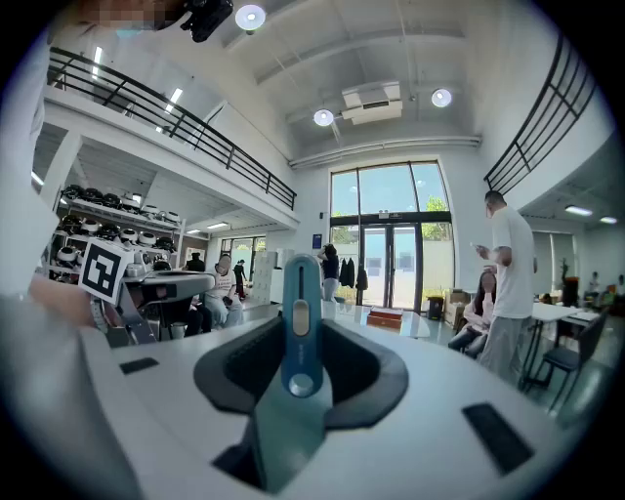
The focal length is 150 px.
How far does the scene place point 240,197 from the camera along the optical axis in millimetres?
2901

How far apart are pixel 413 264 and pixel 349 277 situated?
1.759 m

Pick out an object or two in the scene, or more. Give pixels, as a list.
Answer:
- blue utility knife (301,328)

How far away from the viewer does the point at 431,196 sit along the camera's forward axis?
127.12 inches

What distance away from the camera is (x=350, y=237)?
417.6cm

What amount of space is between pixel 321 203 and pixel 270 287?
119.90 inches

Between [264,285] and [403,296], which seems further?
[264,285]

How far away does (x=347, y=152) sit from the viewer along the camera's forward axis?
3.904 metres

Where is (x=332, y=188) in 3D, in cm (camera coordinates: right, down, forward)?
(81.9, -203.0, 464.0)

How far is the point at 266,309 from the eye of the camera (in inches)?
147.37

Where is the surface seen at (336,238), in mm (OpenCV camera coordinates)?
(860, -341, 4366)

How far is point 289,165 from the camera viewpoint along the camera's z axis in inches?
183.34

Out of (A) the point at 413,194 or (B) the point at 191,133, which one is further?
(A) the point at 413,194

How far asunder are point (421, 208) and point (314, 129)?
4140 mm

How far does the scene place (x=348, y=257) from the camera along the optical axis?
4.050 meters

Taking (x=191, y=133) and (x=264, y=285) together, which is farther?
(x=264, y=285)

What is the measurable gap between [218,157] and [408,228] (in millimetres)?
4908

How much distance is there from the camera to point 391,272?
3.580 m
